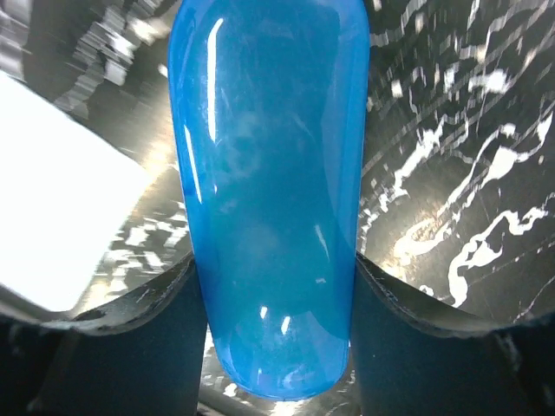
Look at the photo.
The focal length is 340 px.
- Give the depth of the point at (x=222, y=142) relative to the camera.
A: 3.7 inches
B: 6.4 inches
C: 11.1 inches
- A: 3.7 inches
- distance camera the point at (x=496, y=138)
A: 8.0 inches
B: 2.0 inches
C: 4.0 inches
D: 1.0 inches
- A: 8.0 inches
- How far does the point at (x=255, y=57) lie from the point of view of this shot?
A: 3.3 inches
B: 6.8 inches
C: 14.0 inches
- A: 3.3 inches
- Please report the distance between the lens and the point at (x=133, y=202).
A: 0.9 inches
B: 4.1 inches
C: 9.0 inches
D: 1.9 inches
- C: 9.0 inches
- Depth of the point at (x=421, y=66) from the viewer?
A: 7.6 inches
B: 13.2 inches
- A: 7.6 inches
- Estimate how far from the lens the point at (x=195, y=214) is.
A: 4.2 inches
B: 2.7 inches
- A: 4.2 inches
